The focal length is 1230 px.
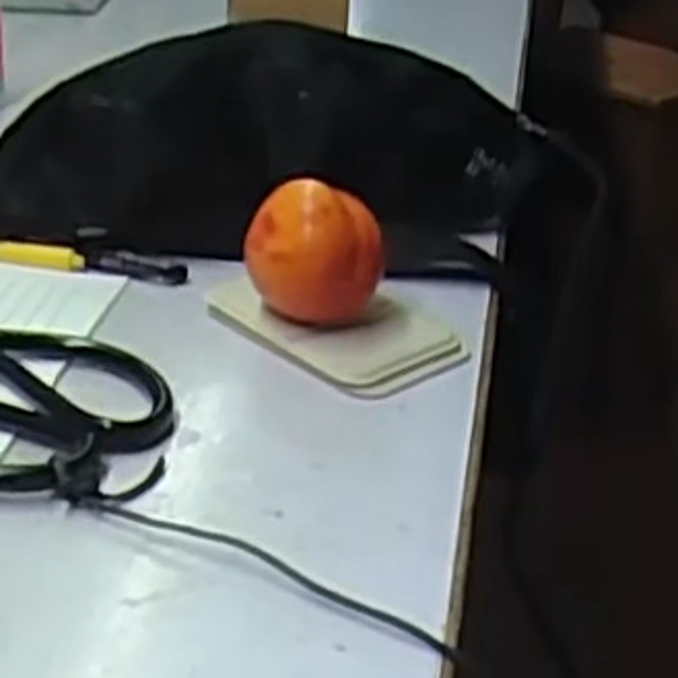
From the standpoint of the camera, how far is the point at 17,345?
1.581 ft

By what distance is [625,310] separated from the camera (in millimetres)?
1760

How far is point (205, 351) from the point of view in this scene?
20.21 inches

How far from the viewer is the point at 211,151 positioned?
60.2 centimetres

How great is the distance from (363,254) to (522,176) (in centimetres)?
18.1

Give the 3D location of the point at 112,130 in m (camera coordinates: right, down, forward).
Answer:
(-0.108, -0.099, 0.580)

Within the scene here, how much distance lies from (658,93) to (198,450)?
4.701 ft

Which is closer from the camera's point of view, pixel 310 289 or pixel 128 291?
pixel 310 289

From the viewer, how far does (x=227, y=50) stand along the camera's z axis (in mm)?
597

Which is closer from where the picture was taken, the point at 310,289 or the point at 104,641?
the point at 104,641

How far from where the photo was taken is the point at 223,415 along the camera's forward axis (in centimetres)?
47.0

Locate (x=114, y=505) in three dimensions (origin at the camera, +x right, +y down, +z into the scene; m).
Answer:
(-0.075, 0.055, 0.405)

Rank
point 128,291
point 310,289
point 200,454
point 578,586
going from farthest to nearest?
point 578,586
point 128,291
point 310,289
point 200,454

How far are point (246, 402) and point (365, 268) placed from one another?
0.076m

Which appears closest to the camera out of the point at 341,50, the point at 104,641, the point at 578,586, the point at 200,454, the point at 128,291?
the point at 104,641

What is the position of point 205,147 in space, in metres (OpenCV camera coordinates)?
(-0.065, -0.093, 0.596)

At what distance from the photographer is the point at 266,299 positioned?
0.508 meters

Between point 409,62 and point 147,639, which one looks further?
point 409,62

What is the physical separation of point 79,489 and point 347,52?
303mm

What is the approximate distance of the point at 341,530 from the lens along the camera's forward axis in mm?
406

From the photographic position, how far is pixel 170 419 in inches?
17.87

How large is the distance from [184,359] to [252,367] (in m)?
0.028

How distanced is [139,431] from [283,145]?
227 mm
